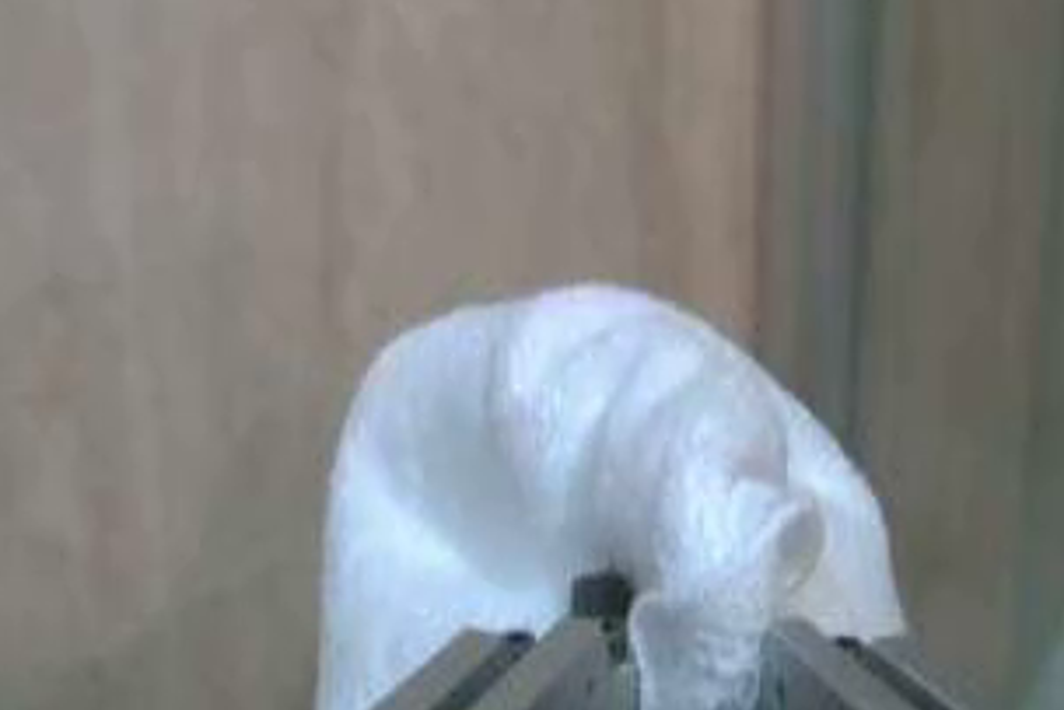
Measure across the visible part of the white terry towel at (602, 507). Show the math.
Real size ≈ 10.8 cm
Edge pixels: (331, 502), (881, 514)
Apparent size = √((881 − 331)² + (514 − 502)²) = 550 px
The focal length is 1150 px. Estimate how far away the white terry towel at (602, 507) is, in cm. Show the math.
Depth = focal length × real size ÷ apparent size = 1150 × 10.8 ÷ 550 = 22.6 cm
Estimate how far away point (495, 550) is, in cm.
21.3
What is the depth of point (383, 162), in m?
0.375
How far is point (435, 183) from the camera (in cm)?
39.4
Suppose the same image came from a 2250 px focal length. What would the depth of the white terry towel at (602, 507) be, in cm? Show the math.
Depth = focal length × real size ÷ apparent size = 2250 × 10.8 ÷ 550 = 44.2 cm
